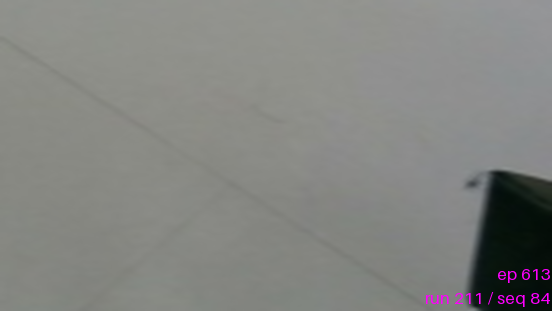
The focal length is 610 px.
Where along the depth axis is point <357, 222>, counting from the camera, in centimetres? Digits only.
19.7
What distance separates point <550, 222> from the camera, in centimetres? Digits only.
8.8
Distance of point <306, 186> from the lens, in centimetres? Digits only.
20.6
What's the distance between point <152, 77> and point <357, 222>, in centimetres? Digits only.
10.1
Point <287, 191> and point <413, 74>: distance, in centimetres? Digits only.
8.1
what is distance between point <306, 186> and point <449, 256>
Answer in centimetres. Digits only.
4.7
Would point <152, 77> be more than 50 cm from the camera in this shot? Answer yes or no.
no
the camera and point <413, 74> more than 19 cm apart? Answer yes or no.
yes
